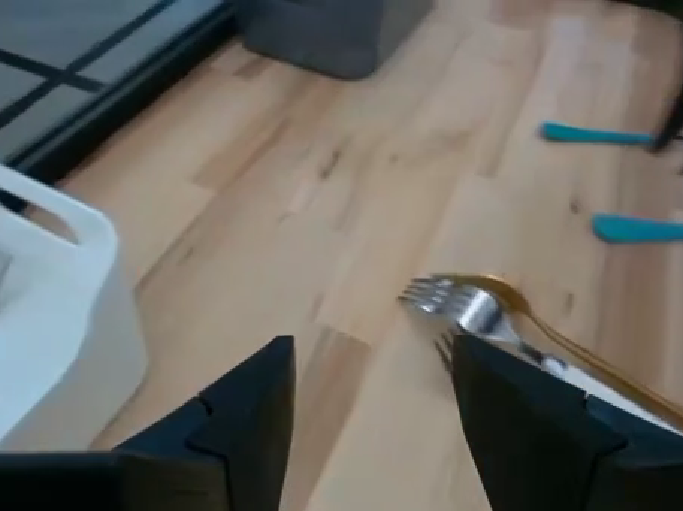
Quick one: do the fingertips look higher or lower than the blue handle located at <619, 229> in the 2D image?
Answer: lower
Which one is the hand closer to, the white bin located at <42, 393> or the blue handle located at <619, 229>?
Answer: the white bin
